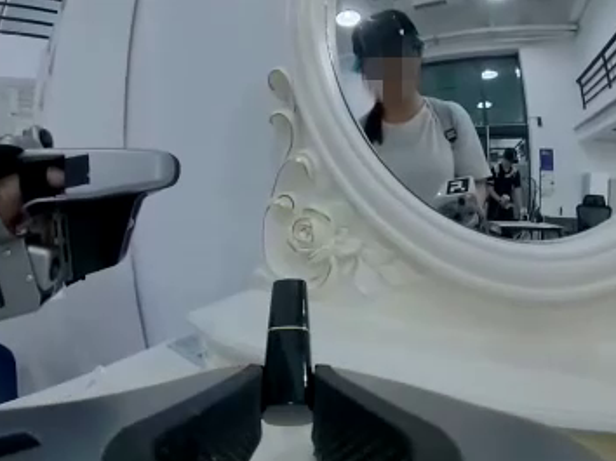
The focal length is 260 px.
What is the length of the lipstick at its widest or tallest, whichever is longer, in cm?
About 7 centimetres
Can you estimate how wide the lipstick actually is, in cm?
About 2 centimetres
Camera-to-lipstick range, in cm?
About 11 centimetres
